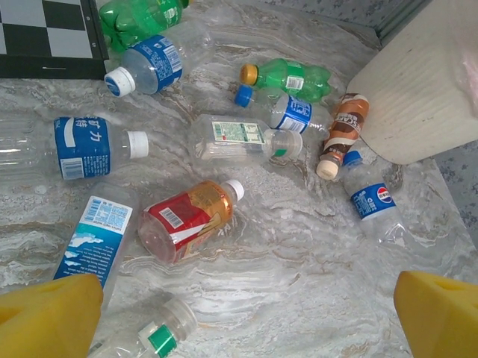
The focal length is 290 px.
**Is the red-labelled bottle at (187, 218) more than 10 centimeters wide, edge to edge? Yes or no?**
no

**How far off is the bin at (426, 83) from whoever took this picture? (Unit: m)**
about 0.438 meters

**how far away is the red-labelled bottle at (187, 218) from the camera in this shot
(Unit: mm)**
about 297 millimeters

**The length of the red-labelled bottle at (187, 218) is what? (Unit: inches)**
about 5.2 inches

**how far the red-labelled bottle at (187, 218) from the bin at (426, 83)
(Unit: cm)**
about 40.7 centimeters

